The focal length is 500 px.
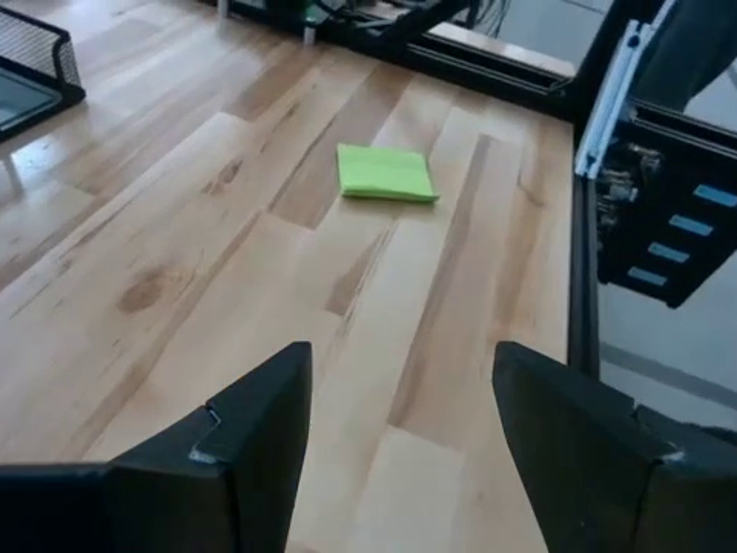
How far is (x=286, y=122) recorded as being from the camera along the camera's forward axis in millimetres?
449

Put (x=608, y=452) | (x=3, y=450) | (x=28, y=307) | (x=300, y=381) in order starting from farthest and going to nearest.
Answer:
1. (x=28, y=307)
2. (x=3, y=450)
3. (x=300, y=381)
4. (x=608, y=452)

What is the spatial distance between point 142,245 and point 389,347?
17.0cm

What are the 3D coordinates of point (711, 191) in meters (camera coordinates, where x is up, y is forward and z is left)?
(0.095, 0.553, -0.384)

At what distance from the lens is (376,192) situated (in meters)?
0.393

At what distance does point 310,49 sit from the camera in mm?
563

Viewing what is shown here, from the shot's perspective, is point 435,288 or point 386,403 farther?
point 435,288

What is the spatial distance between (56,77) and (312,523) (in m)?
0.388

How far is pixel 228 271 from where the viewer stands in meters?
0.315

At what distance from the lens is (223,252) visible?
325 millimetres

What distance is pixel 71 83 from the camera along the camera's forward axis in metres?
0.398

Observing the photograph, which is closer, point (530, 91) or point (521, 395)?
point (521, 395)

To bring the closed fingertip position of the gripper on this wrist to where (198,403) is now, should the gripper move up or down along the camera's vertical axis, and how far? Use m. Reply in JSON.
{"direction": "down", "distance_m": 0.045}

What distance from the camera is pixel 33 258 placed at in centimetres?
29.3

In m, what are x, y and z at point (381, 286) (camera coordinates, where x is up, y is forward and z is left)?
(-0.007, 0.331, -0.009)

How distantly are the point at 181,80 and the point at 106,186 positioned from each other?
6.57 inches

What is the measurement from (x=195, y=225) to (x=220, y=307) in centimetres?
7.5

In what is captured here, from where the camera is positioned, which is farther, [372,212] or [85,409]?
[372,212]

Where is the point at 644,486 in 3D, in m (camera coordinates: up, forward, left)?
(-0.026, 0.060, -0.034)

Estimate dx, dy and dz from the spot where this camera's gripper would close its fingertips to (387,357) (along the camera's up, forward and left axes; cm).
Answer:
(-2.7, 18.4, -0.2)

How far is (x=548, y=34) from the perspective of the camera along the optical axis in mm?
2922

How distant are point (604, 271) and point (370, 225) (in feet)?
1.385

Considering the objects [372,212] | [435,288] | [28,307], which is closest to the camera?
[28,307]

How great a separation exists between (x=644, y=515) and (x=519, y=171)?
43.9 cm

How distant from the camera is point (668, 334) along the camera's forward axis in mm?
1646

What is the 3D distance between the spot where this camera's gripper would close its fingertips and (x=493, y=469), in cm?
17.7

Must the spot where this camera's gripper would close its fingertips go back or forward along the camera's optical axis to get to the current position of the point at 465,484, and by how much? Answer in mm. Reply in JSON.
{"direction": "forward", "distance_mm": 139}
